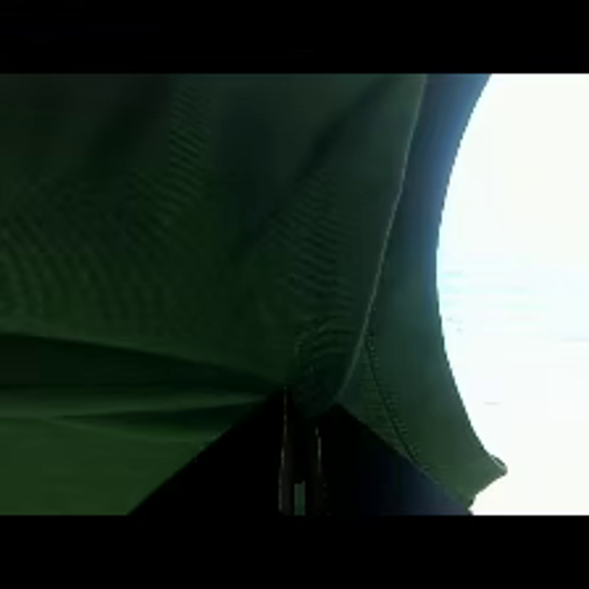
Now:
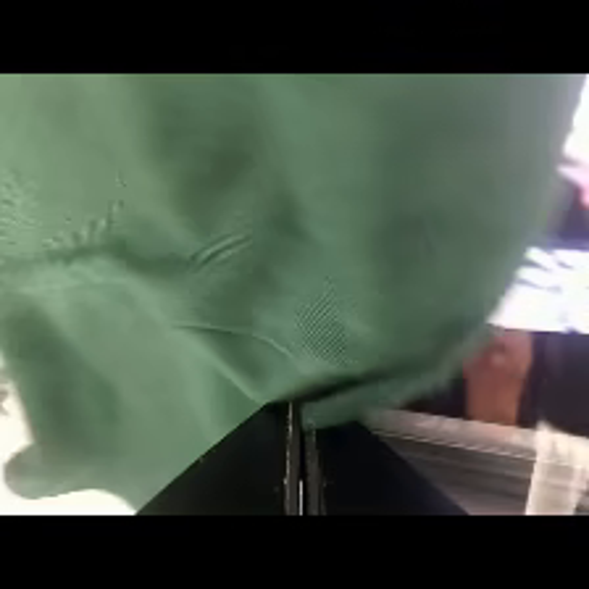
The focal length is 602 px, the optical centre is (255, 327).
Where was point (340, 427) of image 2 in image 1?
on the gripper
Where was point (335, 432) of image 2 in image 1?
on the gripper
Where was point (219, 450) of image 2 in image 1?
on the gripper
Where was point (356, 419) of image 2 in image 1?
on the gripper
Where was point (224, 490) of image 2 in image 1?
on the gripper
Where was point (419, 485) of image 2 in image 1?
on the gripper
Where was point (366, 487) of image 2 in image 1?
on the gripper
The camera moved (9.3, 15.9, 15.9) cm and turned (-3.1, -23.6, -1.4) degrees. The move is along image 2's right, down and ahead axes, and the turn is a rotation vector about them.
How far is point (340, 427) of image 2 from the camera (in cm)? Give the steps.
Same point in image 1: it moves with the camera, so can't triangulate
Depth ≈ 14.1 cm
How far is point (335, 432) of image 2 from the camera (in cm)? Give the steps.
Same point in image 1: it moves with the camera, so can't triangulate
Depth ≈ 14.0 cm
